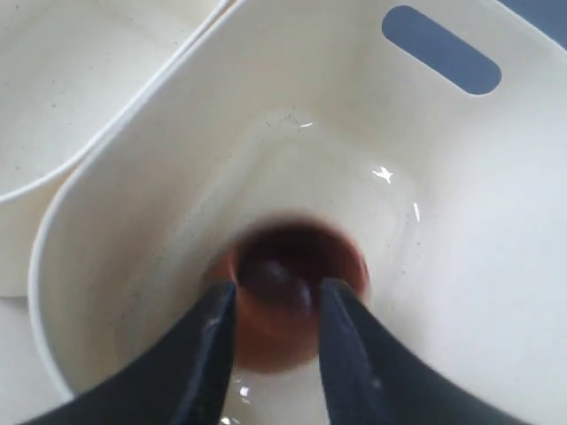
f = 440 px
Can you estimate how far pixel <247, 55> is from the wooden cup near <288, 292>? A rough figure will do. 6in.
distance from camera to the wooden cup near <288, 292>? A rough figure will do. 11in.
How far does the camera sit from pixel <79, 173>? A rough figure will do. 5in.
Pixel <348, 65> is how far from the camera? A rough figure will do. 11in.
